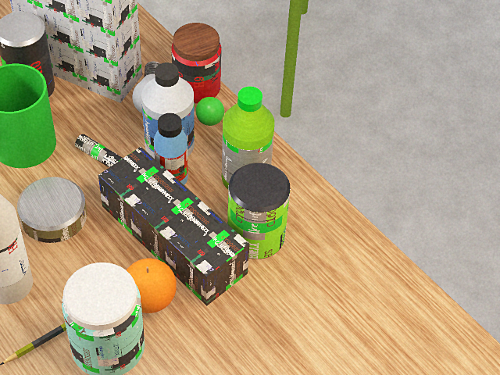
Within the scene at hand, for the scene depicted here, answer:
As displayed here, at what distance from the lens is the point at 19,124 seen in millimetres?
1294

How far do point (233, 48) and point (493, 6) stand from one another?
2.448ft

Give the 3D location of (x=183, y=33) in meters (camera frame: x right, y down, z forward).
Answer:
(-0.089, -0.208, 1.384)

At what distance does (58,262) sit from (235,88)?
1.418 m

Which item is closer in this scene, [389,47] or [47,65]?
[47,65]

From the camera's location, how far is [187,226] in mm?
1232

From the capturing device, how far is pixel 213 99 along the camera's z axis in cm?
139.7

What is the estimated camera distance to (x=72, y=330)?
1.112m

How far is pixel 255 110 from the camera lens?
1.241 meters

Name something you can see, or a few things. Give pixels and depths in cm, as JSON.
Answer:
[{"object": "can", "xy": [26, 44], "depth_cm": 133.5}]

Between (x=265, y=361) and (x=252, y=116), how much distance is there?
0.965 feet

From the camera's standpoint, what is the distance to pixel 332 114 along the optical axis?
2.594 metres

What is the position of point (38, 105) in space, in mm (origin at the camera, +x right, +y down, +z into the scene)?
(-267, -103, 1291)

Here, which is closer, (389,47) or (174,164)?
(174,164)

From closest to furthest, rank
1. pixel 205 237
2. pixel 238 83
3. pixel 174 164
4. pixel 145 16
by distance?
pixel 205 237 < pixel 174 164 < pixel 145 16 < pixel 238 83

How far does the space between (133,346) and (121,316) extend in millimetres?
74

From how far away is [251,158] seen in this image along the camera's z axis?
4.217 ft

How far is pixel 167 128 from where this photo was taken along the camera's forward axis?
126.6cm
